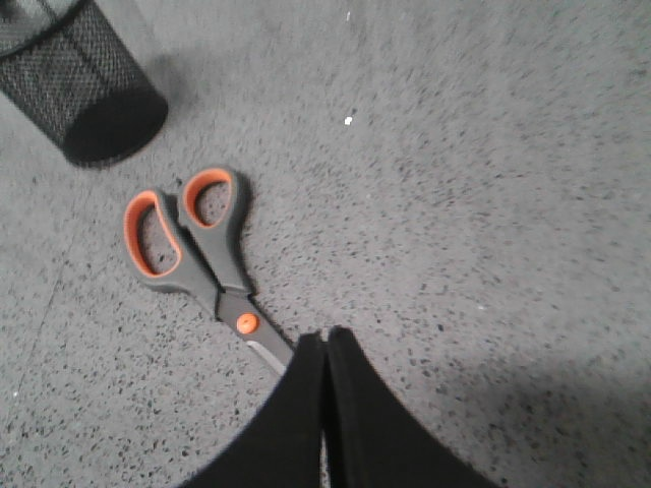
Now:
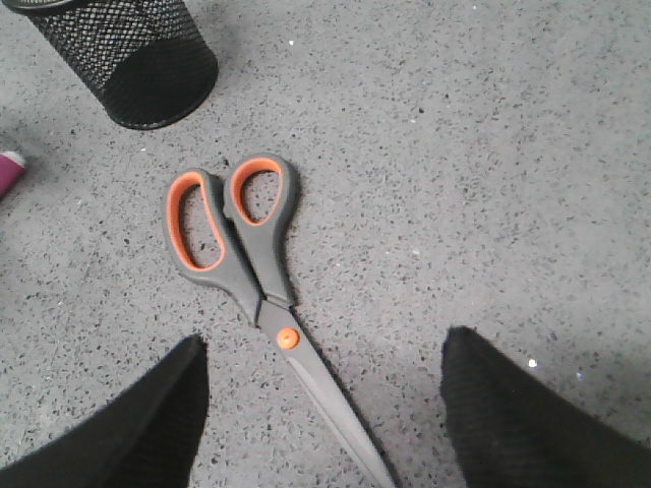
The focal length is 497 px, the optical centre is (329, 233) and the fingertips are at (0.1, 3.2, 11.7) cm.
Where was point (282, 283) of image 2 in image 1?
[238, 274]
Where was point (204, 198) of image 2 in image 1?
[159, 212]
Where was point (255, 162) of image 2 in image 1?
[205, 174]
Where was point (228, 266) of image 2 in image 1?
[185, 268]
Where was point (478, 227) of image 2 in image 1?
[416, 197]
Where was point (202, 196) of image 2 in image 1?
[157, 211]
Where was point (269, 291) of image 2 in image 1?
[226, 283]
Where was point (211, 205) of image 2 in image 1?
[165, 217]
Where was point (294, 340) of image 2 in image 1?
[253, 323]
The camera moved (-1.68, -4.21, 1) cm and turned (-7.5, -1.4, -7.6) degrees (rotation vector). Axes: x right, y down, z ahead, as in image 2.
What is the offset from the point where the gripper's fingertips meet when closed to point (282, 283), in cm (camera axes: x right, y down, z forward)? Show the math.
Same point in image 1: (238, 274)
Lens distortion: small
Corrected for the turn = (238, 274) rotated by (7.5, 1.4, 7.6) degrees = (250, 197)
Parallax in y = 197 - 283 = -86 px
Pixels from centre = 197 - 233 = -36 px
Depth = (focal length × move down - pixels from centre × move ahead) / parallax = (497 × (-4.21) - (-36) × 1) / (-86) = (-2092.37 - (-36)) / (-86) = -2056.37 / (-86) = 23.9 cm
Right of the camera = (x - centre x) × depth / focal length = (282 - 329) × 23.9 / 497 = -2.3 cm
Down from the camera = (y - centre y) × depth / focal length = (283 - 233) × 23.9 / 497 = 2.4 cm
From the fingertips = (right, down, depth) - fingertips = (-2.3, 2.4, 23.9) - (0.1, 3.2, 11.7) = (-2.4, -0.8, 12.2) cm
Between the fingers? no
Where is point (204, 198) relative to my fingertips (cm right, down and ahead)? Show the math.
Same point in image 1: (159, 212)
Lens distortion: small
Corrected for the turn = (159, 212) rotated by (7.5, 1.4, 7.6) degrees = (178, 125)
Parallax in y = 125 - 198 = -73 px
Pixels from centre = 125 - 233 = -108 px
Depth = (focal length × move down - pixels from centre × move ahead) / parallax = (497 × (-4.21) - (-108) × 1) / (-73) = (-2092.37 - (-108)) / (-73) = -1984.37 / (-73) = 27.2 cm
Right of the camera = (x - centre x) × depth / focal length = (204 - 329) × 27.2 / 497 = -6.8 cm
Down from the camera = (y - centre y) × depth / focal length = (198 - 233) × 27.2 / 497 = -1.9 cm
From the fingertips = (right, down, depth) - fingertips = (-6.8, -1.9, 27.2) - (0.1, 3.2, 11.7) = (-6.9, -5.1, 15.5) cm
Between the fingers? no
